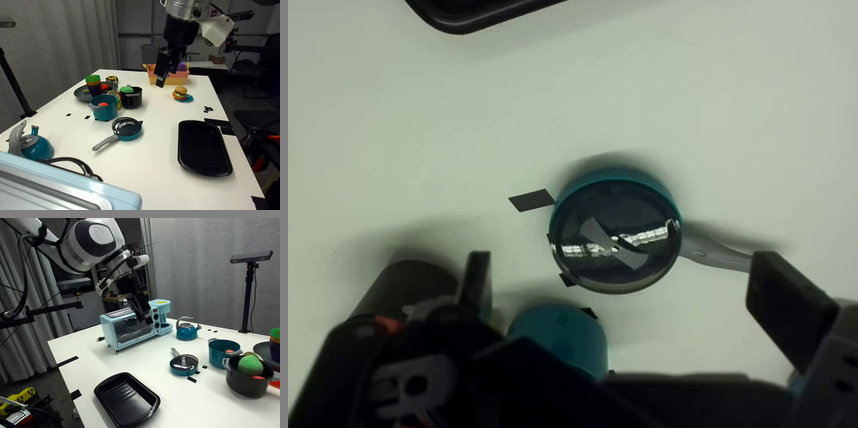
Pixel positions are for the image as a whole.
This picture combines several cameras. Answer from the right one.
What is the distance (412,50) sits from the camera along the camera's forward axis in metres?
0.370

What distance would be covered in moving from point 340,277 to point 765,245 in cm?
43.7

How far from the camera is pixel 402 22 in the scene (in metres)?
0.358

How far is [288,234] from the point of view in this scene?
0.477 metres

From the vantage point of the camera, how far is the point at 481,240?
18.50 inches

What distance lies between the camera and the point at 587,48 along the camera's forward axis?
1.192 feet

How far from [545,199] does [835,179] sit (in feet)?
0.794

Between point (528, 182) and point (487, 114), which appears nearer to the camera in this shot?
point (487, 114)

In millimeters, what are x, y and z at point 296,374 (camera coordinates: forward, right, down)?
(609, -370, 215)

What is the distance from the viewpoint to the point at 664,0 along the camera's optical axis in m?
0.344

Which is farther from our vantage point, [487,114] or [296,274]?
[296,274]

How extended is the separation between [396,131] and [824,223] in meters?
0.385

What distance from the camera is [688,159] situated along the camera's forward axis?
411mm

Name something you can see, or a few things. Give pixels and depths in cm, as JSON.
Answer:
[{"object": "blue pot", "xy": [562, 336], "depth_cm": 46.7}, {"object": "lidded blue pan", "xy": [617, 232], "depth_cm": 41.1}]

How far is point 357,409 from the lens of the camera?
0.271 feet

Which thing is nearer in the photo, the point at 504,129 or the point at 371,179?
the point at 504,129

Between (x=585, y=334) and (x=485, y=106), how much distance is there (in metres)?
0.246

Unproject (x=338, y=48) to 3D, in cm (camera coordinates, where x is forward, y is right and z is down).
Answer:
(37.0, -19.0, -13.5)
